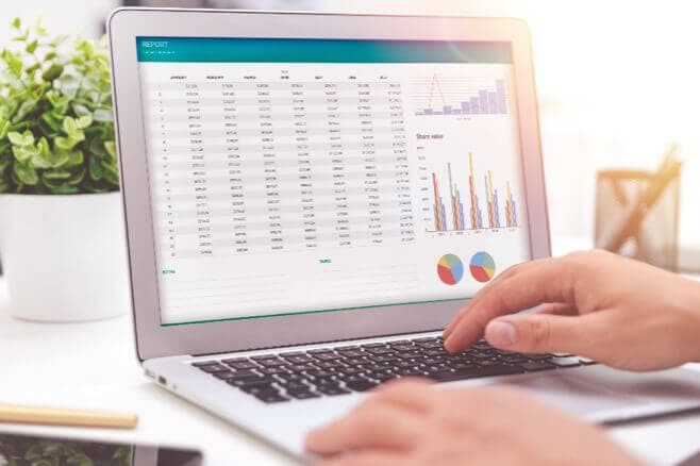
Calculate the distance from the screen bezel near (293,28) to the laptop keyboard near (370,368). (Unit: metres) 0.273 m.
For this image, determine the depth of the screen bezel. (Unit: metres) 0.942 m.
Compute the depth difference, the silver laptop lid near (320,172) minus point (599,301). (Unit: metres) 0.124 m.
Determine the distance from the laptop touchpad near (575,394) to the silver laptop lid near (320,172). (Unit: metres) 0.269 m.
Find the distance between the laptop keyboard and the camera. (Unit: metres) 0.827 m.
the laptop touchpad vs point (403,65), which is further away Point (403,65).
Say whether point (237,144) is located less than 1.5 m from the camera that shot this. Yep.
